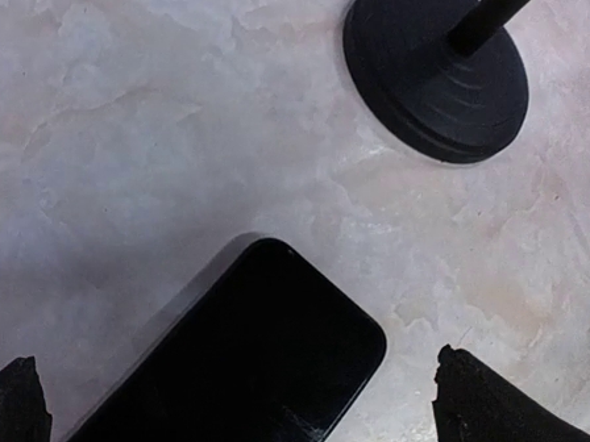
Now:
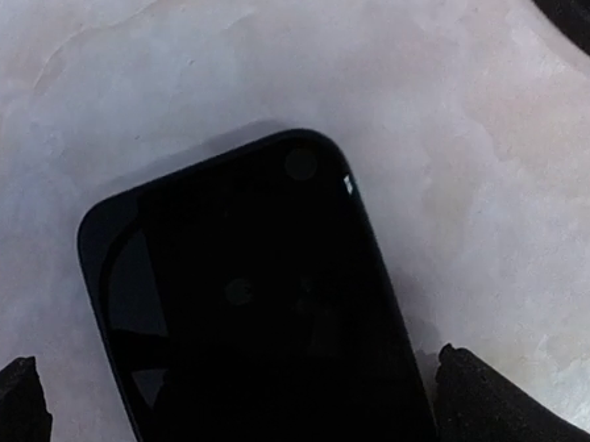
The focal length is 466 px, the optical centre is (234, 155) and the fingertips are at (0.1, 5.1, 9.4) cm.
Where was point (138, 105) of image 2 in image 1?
[119, 171]
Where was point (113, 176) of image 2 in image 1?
[104, 223]
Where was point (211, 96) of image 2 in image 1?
[173, 167]
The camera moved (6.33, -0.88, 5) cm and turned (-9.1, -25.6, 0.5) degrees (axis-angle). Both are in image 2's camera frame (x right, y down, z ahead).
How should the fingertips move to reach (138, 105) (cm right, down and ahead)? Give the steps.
Match in image 1: (119, 171)
Lens distortion: small
Corrected for the turn = (119, 171) rotated by (9.1, 25.6, -0.5) degrees = (331, 96)
Disparity in x = 331 - 138 = 193 px
Pixels from centre = 331 - 234 = 97 px
Depth = (focal length × move right - pixels from centre × move ahead) / disparity = (466 × 6.33 - 97 × 5) / 193 = (2949.78 - 485) / 193 = 2464.78 / 193 = 12.8 cm
Right of the camera = (x - centre x) × depth / focal length = (138 - 234) × 12.8 / 466 = -2.6 cm
Down from the camera = (y - centre y) × depth / focal length = (105 - 155) × 12.8 / 466 = -1.4 cm
From the fingertips = (right, down, depth) - fingertips = (-2.6, -1.4, 12.8) - (0.1, 5.1, 9.4) = (-2.7, -6.5, 3.4) cm
Would the fingertips close on that exact spot? no
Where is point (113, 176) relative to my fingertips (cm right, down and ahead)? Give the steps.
Match in image 1: (104, 223)
Lens distortion: small
Corrected for the turn = (104, 223) rotated by (9.1, 25.6, -0.5) degrees = (317, 147)
Disparity in x = 317 - 113 = 204 px
Pixels from centre = 317 - 234 = 83 px
Depth = (focal length × move right - pixels from centre × move ahead) / disparity = (466 × 6.33 - 83 × 5) / 204 = (2949.78 - 415) / 204 = 2534.78 / 204 = 12.4 cm
Right of the camera = (x - centre x) × depth / focal length = (113 - 234) × 12.4 / 466 = -3.2 cm
Down from the camera = (y - centre y) × depth / focal length = (176 - 155) × 12.4 / 466 = 0.6 cm
From the fingertips = (right, down, depth) - fingertips = (-3.2, 0.6, 12.4) - (0.1, 5.1, 9.4) = (-3.3, -4.5, 3.0) cm
Would the fingertips close on that exact spot? no
